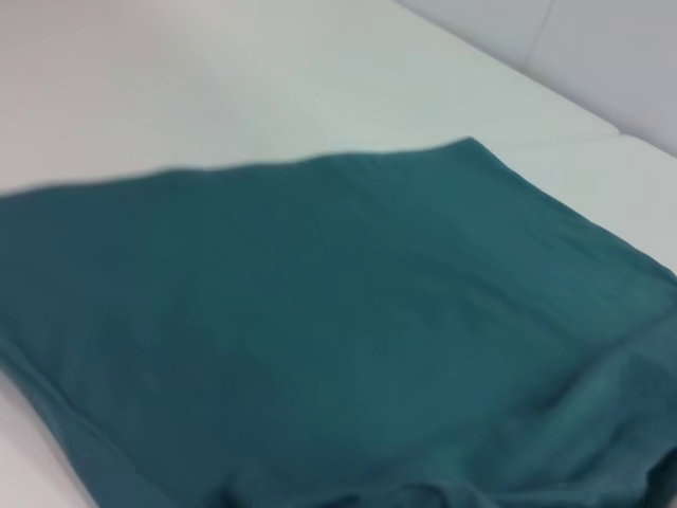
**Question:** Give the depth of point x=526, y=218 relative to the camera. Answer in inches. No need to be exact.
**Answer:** 23 inches

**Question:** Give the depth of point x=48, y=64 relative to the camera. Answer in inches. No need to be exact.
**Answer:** 23 inches

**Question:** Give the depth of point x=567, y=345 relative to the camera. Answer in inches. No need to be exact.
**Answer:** 17 inches

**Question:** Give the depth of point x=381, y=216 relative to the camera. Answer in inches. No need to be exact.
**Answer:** 20 inches

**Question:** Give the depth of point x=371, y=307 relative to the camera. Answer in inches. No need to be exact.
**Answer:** 16 inches

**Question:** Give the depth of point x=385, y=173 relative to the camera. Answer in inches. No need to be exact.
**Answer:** 23 inches

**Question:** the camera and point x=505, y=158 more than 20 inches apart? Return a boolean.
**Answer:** true

